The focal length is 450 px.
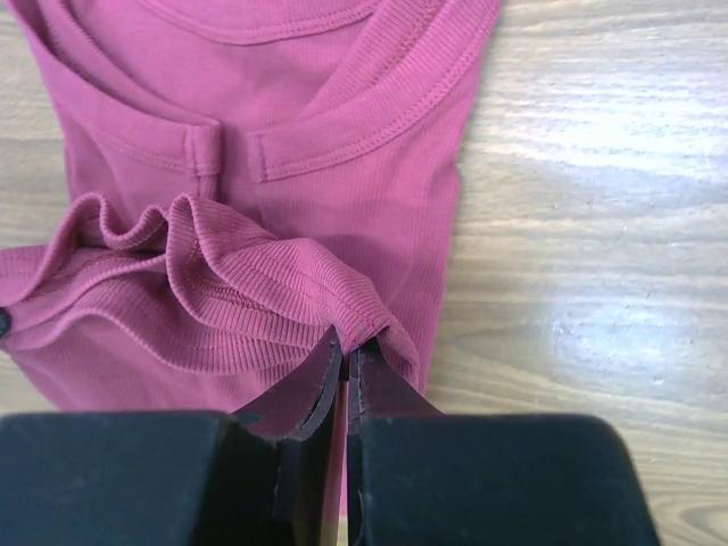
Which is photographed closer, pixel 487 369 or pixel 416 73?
pixel 416 73

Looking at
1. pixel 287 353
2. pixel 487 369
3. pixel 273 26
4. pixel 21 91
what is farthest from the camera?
pixel 21 91

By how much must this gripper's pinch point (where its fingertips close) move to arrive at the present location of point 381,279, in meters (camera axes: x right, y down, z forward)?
(0.011, -0.018, 0.029)

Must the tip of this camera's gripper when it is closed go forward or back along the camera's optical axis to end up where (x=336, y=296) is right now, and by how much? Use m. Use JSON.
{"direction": "back", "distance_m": 0.021}

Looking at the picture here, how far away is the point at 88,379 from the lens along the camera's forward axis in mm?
171

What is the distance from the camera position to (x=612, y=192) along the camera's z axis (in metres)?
0.167

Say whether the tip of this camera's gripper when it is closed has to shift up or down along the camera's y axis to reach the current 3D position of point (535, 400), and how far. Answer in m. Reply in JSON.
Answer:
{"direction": "down", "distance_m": 0.035}

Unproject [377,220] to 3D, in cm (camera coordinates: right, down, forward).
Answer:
(0.4, -2.2, 17.8)

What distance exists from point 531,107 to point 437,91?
0.037 m

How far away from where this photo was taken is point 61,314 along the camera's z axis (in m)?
0.150

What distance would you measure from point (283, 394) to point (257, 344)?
69mm

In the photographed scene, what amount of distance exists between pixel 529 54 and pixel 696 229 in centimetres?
8.9

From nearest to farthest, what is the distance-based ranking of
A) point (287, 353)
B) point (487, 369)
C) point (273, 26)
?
point (287, 353) < point (273, 26) < point (487, 369)

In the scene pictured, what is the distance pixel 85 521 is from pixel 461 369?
180 millimetres

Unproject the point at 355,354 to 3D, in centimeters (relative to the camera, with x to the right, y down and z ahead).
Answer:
(-0.3, 2.0, 11.3)

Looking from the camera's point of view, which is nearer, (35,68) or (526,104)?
(526,104)

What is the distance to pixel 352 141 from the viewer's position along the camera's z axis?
170mm

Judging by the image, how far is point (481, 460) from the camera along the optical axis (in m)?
0.032

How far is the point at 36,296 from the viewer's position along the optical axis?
152 mm

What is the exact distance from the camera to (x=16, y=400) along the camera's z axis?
0.874ft

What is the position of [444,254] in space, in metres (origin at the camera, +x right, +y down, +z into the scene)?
(0.031, -0.009, 0.180)

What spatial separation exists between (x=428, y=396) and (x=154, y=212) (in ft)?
0.447

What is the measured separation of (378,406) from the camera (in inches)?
3.17

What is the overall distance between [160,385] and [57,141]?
0.447ft

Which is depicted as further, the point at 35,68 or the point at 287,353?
the point at 35,68

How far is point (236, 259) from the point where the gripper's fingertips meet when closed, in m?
0.045

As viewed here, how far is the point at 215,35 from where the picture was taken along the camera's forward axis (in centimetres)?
17.9
